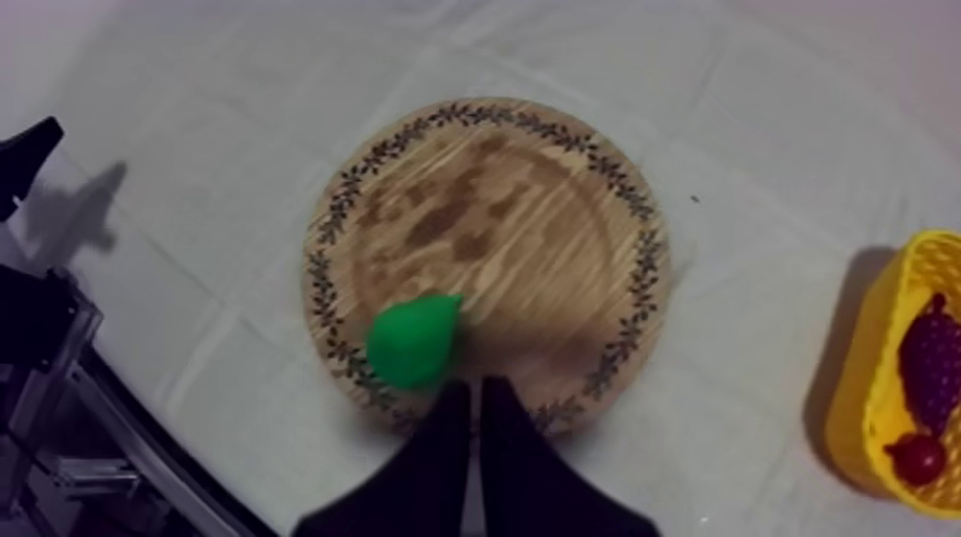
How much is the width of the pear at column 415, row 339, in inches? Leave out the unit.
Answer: 2.3
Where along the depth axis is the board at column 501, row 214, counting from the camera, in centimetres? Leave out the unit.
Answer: 46.4
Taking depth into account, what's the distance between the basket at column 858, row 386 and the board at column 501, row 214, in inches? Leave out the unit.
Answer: 12.6
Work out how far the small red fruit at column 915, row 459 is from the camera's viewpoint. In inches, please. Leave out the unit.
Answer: 14.2
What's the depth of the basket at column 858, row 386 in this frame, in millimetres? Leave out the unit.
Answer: 344
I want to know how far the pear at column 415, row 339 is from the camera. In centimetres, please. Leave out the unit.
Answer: 38.2
